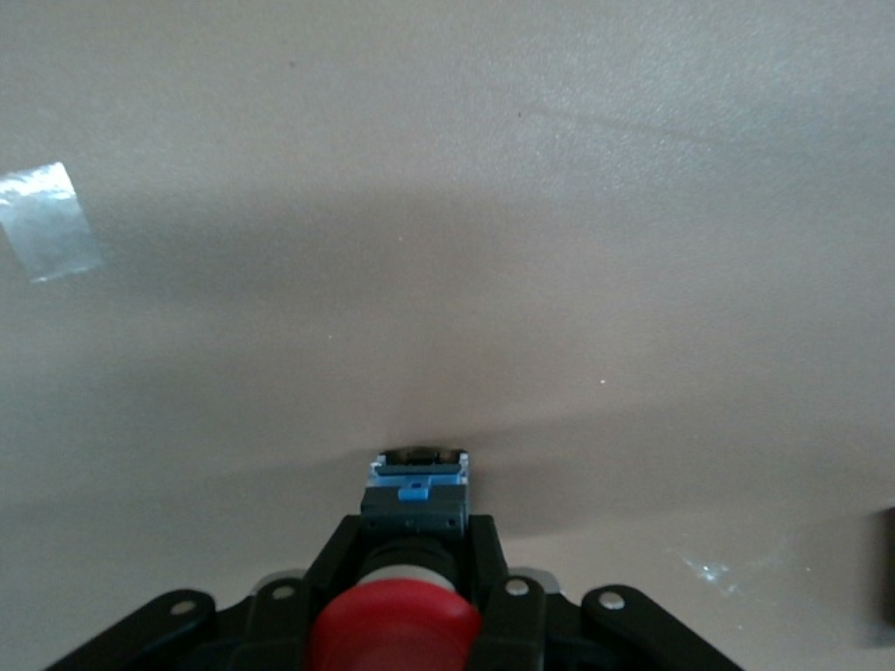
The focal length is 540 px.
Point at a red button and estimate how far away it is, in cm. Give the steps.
Pixel: (383, 625)
Edges: (313, 624), (480, 624)
Size in the image = 480 - 313 = 167 px
Physical size: about 3.1 cm
Depth = focal length * physical size / size in the image = 540 * 3.1 / 167 = 10.0 cm
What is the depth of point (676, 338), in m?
0.171
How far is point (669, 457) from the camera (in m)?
0.183
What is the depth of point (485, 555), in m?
0.128
